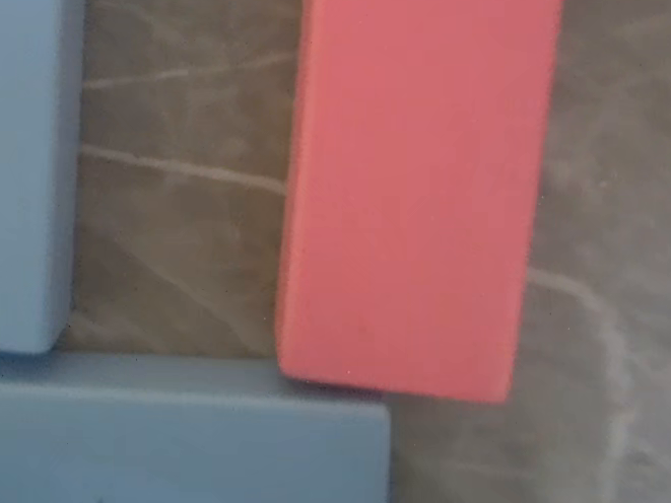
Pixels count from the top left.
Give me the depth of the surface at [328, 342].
92 mm
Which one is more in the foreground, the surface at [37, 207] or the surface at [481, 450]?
The surface at [37, 207]
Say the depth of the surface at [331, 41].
84 mm
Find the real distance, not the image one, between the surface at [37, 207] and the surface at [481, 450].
72 mm
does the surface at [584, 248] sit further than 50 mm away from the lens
Yes
